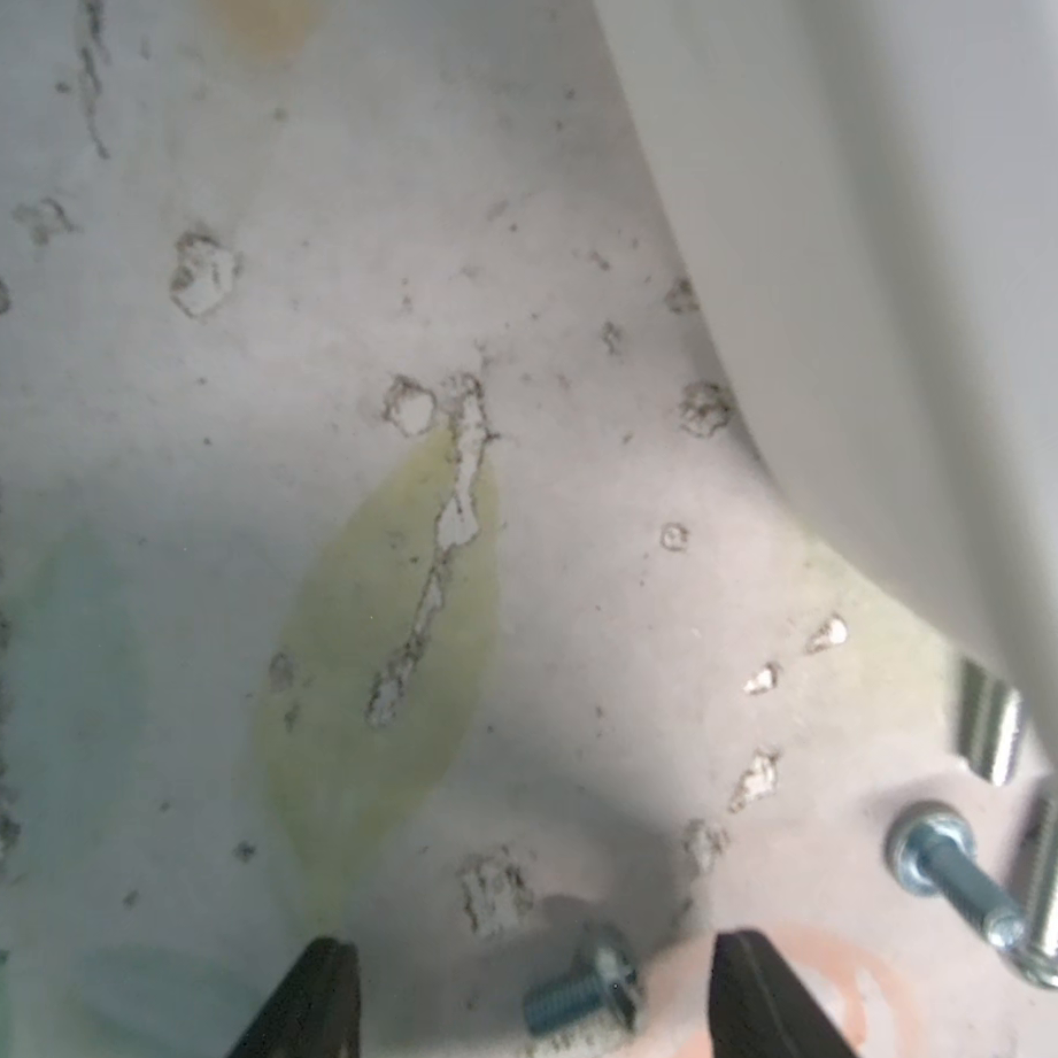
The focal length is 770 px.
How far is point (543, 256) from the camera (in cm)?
8.5
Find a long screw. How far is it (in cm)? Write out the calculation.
Position in the image: (933, 840)
Endpoints: (905, 811), (997, 950)
Apparent span = √((997 - 905)² + (950 - 811)²) = 167 px
True span ≈ 2.2 cm
Depth = focal length × true span / apparent span = 770 × 2.2 / 167 = 10.1 cm
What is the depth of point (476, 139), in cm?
8.3
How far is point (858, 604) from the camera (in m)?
0.097
